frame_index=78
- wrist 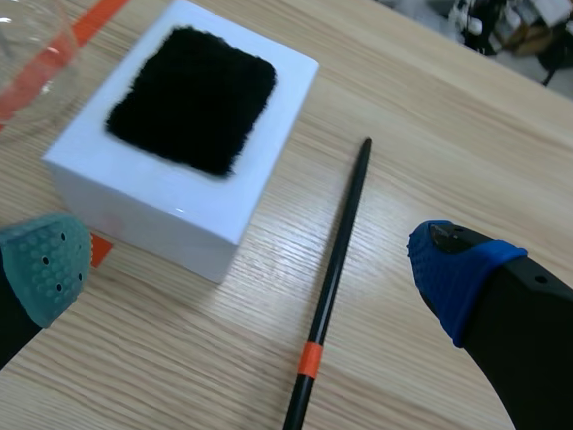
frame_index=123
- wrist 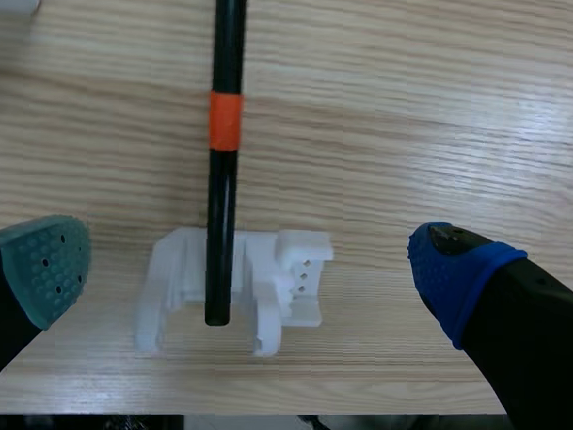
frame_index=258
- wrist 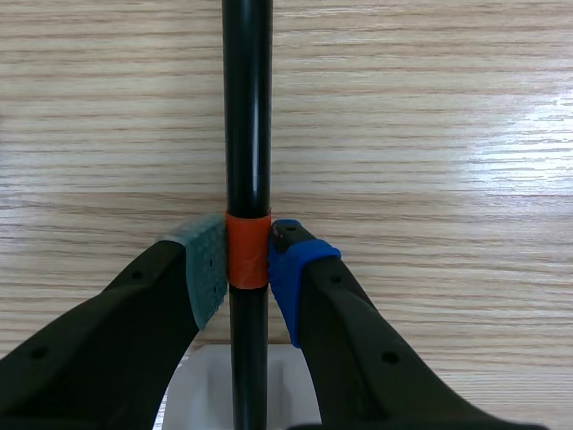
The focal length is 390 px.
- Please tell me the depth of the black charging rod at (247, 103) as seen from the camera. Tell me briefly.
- 9.4 cm from the camera.
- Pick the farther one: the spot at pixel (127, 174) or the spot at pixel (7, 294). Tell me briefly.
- The spot at pixel (7, 294), it's more distant.
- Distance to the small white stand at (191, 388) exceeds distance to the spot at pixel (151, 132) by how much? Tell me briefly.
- My estimate is 2.2 cm.
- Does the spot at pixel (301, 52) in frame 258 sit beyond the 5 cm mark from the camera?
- yes
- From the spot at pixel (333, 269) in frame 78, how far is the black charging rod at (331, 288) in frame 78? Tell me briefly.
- Around 1.5 cm.
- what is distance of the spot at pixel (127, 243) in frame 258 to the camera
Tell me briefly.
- Roughly 14.1 cm from the viewpoint.
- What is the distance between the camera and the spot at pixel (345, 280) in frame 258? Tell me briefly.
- 8.4 cm from the camera.
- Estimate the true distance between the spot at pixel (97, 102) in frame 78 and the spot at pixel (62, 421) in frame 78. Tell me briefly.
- My estimate is 18.4 cm.
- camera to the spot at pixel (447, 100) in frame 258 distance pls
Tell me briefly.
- Roughly 11.9 cm from the viewpoint.
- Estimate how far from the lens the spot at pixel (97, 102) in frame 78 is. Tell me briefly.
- About 22.2 cm.
